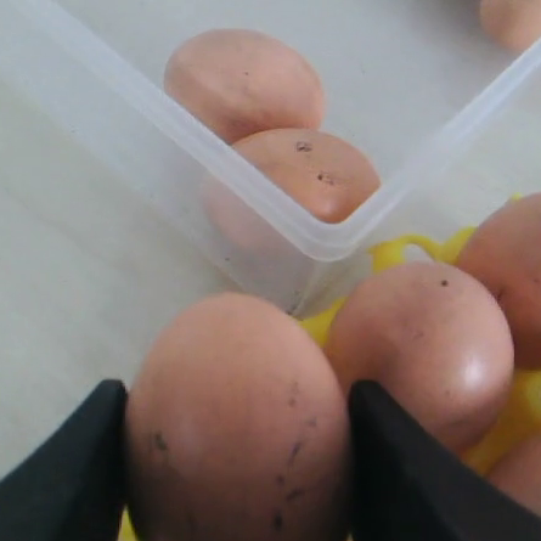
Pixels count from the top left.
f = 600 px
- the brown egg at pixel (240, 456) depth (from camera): 3 inches
